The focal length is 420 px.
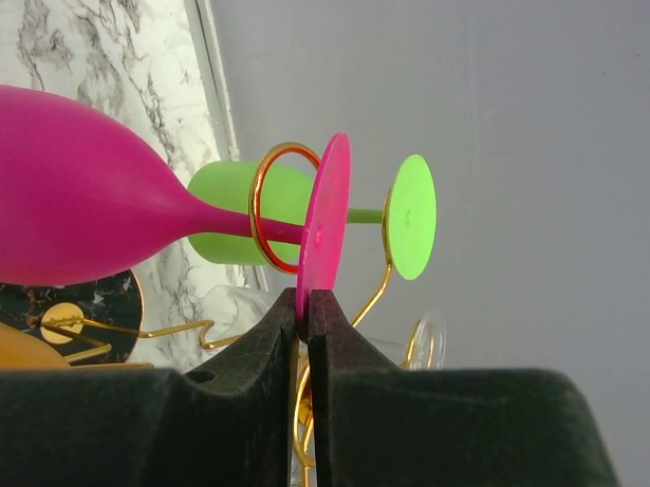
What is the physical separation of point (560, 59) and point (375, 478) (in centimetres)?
40.9

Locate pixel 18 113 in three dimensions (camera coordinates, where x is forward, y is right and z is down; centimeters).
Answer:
(14.4, -10.7, -4.6)

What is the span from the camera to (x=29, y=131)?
0.142m

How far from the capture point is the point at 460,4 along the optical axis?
37.1 centimetres

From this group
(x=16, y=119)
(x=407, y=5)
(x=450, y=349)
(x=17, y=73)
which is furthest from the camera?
(x=450, y=349)

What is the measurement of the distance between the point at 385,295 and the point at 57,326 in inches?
13.76

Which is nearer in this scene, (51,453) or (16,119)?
(51,453)

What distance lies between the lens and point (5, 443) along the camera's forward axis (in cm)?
3.1

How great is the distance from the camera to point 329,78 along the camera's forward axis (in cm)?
46.1

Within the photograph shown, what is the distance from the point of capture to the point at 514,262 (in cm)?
42.6

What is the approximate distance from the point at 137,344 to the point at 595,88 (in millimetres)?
494

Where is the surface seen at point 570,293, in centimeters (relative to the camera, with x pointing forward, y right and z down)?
(40.7, 24.2, 4.9)

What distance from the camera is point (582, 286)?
0.399 meters

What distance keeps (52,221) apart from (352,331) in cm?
11.2

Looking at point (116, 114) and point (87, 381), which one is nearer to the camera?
point (87, 381)

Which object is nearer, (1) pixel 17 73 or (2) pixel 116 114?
(1) pixel 17 73

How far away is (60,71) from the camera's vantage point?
14.34 inches

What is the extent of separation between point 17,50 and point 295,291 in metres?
0.358

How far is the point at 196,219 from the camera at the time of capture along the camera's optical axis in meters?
0.155

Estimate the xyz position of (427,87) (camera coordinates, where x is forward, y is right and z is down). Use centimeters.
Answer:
(41.0, 10.1, -15.5)

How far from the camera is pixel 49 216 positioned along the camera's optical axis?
0.462 feet

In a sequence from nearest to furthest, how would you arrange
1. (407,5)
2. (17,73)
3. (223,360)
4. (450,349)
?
(223,360) < (17,73) < (407,5) < (450,349)

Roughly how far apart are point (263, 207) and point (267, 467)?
0.215 meters
